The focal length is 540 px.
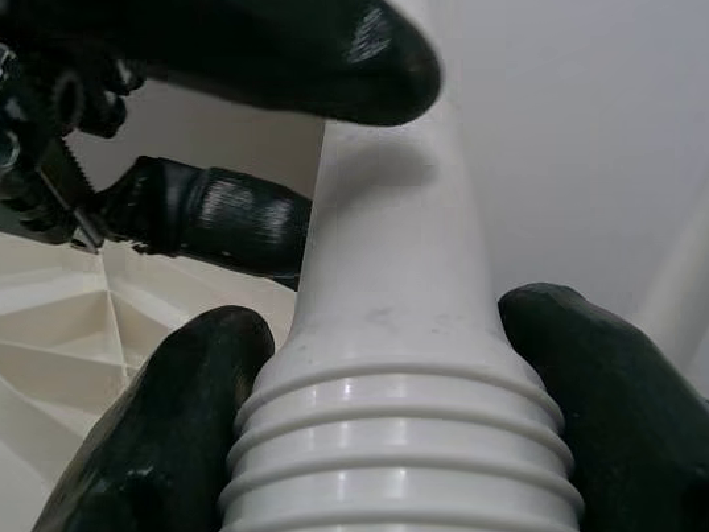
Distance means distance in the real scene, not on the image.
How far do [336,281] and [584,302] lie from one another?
0.04 m

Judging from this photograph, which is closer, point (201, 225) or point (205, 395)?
point (205, 395)

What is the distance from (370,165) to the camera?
3.74 inches

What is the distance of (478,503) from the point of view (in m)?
0.05

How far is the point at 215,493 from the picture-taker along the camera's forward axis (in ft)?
0.20

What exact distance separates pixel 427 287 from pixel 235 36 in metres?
0.04

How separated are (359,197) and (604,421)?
4.9cm

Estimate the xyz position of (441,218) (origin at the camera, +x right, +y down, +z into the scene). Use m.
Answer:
(0.014, -0.008, 0.086)

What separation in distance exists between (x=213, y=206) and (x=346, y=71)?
71mm

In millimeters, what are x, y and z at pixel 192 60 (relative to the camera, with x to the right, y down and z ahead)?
(-22, -28, 71)

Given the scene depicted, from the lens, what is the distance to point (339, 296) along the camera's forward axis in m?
0.07

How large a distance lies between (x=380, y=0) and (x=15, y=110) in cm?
6.4

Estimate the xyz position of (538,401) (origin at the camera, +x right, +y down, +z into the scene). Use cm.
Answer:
(2.1, 1.6, 6.3)

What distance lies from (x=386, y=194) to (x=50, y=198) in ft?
0.24

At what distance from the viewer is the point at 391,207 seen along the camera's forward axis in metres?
0.09

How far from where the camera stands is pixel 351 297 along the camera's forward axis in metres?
0.07

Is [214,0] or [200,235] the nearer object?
[214,0]

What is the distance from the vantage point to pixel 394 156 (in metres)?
0.10

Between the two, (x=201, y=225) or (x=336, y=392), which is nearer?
(x=336, y=392)

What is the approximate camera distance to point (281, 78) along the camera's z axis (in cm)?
7.2

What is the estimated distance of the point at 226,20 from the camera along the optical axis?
67 mm
